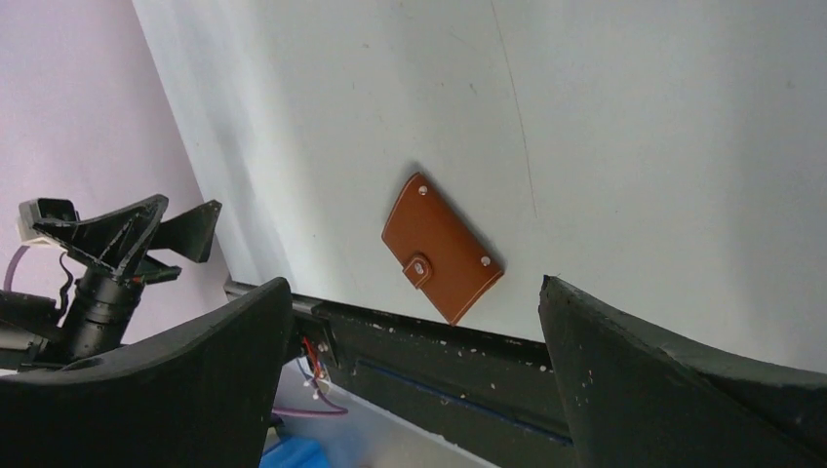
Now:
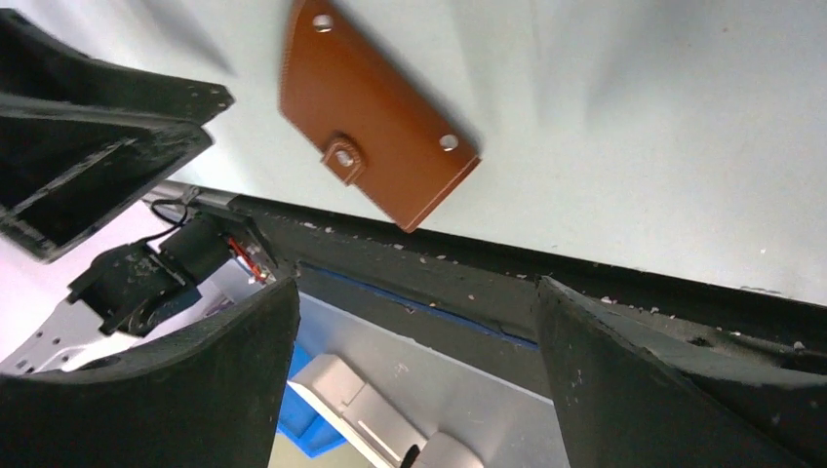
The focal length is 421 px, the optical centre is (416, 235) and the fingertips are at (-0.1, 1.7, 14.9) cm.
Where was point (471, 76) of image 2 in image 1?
[501, 225]
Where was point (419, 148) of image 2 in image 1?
[467, 263]
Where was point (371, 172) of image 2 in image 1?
[434, 278]
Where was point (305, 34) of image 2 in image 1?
[411, 195]
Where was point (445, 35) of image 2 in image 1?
[490, 202]
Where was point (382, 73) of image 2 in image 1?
[451, 219]
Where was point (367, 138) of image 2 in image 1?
[435, 256]
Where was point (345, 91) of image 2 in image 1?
[428, 227]
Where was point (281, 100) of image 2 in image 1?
[385, 232]
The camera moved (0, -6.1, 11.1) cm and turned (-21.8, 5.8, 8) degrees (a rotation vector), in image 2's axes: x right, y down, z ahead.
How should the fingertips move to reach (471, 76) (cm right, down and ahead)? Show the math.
Match in image 1: (501, 225)
Lens distortion: small
With the camera's turn undone = (501, 225) rotated by (21.8, -5.8, -8) degrees = (448, 47)
Parallax in y = 47 − 76 = -29 px
Pixels from centre = 47 − 235 = -188 px
Depth = (focal length × move down − pixels from centre × move ahead) / parallax = (421 × (-6.1) − (-188) × 11.1) / (-29) = (-2568.1 − (-2086.8)) / (-29) = -481.3 / (-29) = 16.6 cm
Right of the camera = (x − centre x) × depth / focal length = (471 − 416) × 16.6 / 421 = 2.2 cm
Down from the camera = (y − centre y) × depth / focal length = (76 − 235) × 16.6 / 421 = -6.3 cm
From the fingertips = (right, down, depth) − fingertips = (2.2, -6.3, 16.6) − (-0.1, 1.7, 14.9) = (2.3, -8.0, 1.7) cm
Is that point where the fingertips would close? no
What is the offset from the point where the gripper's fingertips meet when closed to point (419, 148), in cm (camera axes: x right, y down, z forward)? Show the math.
Match in image 1: (467, 263)
Lens distortion: small
With the camera's turn undone = (467, 263) rotated by (21.8, -5.8, -8) degrees = (417, 94)
Parallax in y = 94 − 148 = -54 px
Pixels from centre = 94 − 235 = -141 px
Depth = (focal length × move down − pixels from centre × move ahead) / parallax = (421 × (-6.1) − (-141) × 11.1) / (-54) = (-2568.1 − (-1565.1)) / (-54) = -1003 / (-54) = 18.6 cm
Right of the camera = (x − centre x) × depth / focal length = (419 − 416) × 18.6 / 421 = 0.1 cm
Down from the camera = (y − centre y) × depth / focal length = (148 − 235) × 18.6 / 421 = -3.8 cm
From the fingertips = (right, down, depth) − fingertips = (0.1, -3.8, 18.6) − (-0.1, 1.7, 14.9) = (0.2, -5.5, 3.7) cm
Is that point where the fingertips would close? no
